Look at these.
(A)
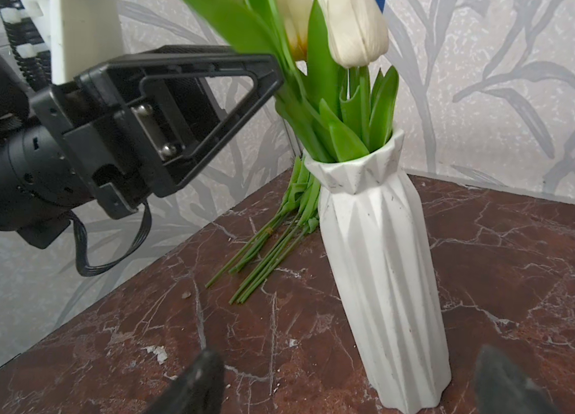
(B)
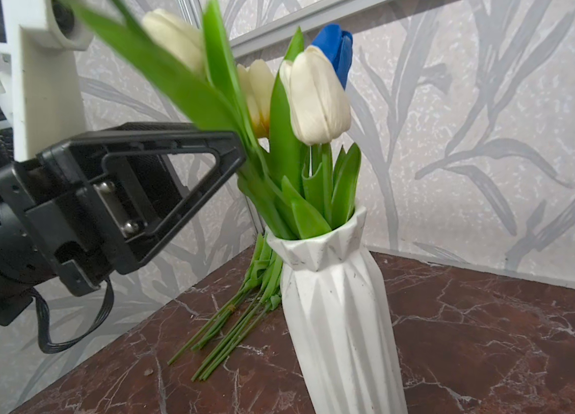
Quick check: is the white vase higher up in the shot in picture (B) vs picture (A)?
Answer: No
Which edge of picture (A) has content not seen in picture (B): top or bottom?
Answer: Bottom
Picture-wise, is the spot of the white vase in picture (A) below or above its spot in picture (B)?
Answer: Above
